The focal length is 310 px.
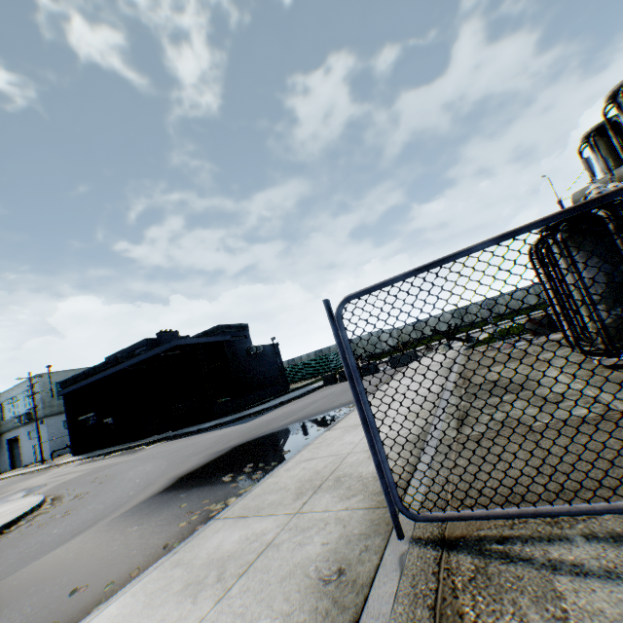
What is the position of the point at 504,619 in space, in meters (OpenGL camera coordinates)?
(1.08, -1.72, -1.74)

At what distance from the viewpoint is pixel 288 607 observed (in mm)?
2311

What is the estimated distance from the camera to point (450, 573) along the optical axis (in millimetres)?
2170

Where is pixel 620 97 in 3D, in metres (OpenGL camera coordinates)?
(8.54, 5.91, -8.61)

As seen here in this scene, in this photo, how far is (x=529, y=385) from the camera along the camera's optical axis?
20.4 feet

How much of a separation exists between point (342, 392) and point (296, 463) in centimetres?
1087

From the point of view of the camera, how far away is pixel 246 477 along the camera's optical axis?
21.6ft

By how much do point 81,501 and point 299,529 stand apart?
374 inches

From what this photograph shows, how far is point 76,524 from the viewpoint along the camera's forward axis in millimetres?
7031

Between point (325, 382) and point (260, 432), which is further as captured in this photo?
point (325, 382)

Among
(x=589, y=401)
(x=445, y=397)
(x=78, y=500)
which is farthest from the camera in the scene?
(x=78, y=500)

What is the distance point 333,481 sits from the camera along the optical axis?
443 centimetres

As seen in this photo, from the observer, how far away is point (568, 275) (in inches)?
238

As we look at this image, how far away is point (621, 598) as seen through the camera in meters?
1.66

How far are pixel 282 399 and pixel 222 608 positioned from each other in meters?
19.0

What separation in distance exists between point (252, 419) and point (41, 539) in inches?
420

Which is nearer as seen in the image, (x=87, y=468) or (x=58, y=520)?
(x=58, y=520)

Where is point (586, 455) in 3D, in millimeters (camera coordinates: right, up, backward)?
(2759, -1440, -3125)

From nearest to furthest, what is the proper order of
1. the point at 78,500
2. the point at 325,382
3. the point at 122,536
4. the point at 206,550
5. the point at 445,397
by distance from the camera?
the point at 206,550
the point at 122,536
the point at 445,397
the point at 78,500
the point at 325,382

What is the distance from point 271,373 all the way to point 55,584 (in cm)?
2603

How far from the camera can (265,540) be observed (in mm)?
3373

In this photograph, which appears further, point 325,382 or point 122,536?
point 325,382

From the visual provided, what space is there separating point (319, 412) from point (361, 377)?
9941 millimetres
